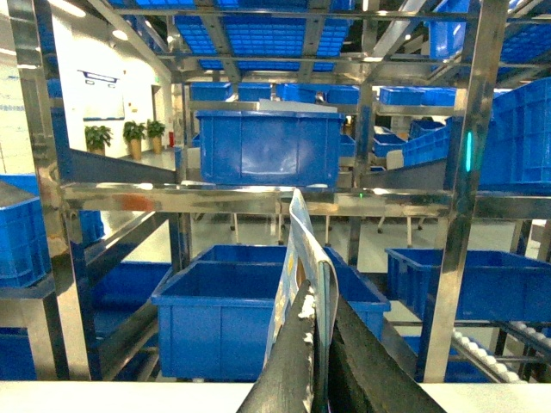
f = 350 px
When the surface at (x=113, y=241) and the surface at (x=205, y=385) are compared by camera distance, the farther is the surface at (x=113, y=241).
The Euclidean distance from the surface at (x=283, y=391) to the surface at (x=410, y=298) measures 46.5 inches.
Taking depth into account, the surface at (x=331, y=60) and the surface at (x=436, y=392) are 33.4 inches apart.
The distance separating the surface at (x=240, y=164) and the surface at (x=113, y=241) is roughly 15.0 inches.
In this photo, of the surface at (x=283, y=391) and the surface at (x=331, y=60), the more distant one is the surface at (x=331, y=60).
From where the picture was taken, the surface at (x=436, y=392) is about 23.5 inches away.
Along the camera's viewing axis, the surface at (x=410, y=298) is 44.8 inches out.
